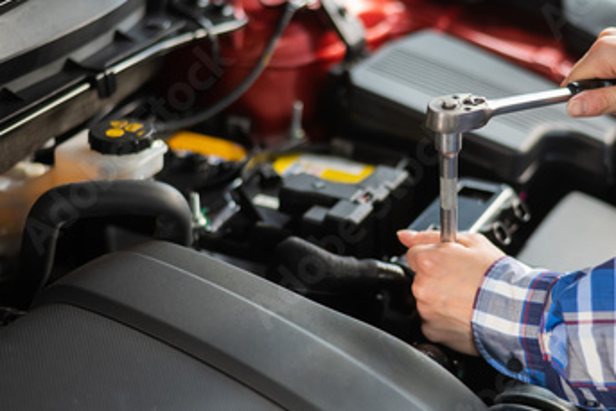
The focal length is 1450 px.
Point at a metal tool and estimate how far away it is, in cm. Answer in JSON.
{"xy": [473, 119], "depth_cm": 123.3}
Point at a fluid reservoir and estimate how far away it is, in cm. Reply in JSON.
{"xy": [36, 178], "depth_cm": 142.3}
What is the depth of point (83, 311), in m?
1.21
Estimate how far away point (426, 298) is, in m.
1.26
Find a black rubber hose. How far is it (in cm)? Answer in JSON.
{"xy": [96, 207], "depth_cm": 127.6}
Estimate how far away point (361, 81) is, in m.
1.60
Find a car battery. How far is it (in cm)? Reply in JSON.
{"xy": [342, 201], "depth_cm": 142.0}
